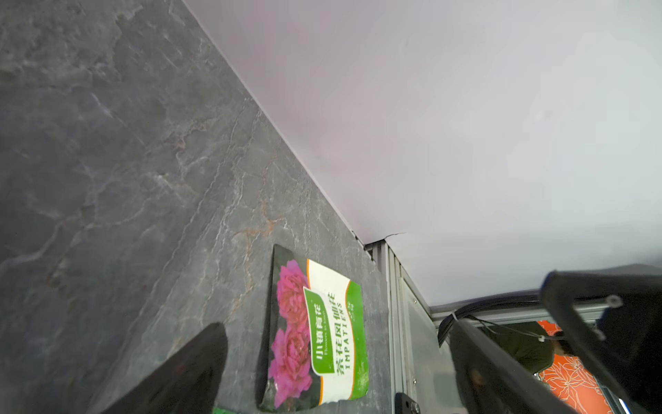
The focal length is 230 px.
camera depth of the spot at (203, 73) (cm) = 18
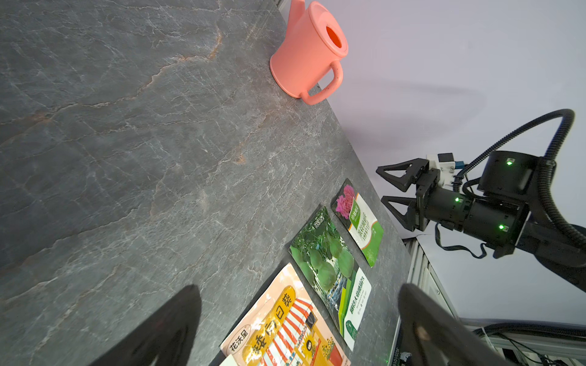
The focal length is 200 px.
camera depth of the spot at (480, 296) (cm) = 55
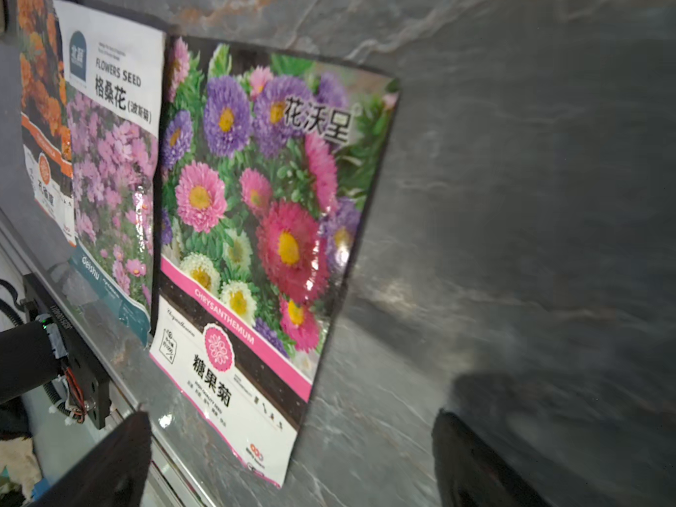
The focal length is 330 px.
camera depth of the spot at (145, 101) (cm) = 14
